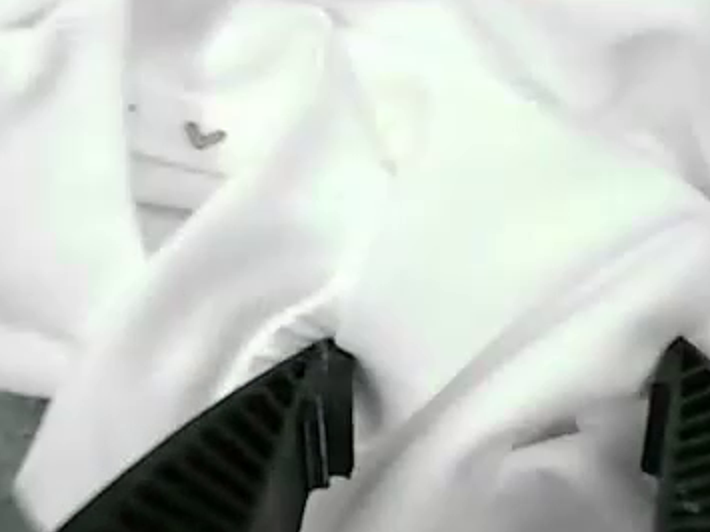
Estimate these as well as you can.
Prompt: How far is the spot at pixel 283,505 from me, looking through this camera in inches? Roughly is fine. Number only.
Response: 4

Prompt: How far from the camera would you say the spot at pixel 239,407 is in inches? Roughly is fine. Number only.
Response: 4

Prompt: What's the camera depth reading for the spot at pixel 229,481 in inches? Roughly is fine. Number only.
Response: 4

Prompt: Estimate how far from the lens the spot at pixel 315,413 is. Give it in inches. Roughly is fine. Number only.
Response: 5

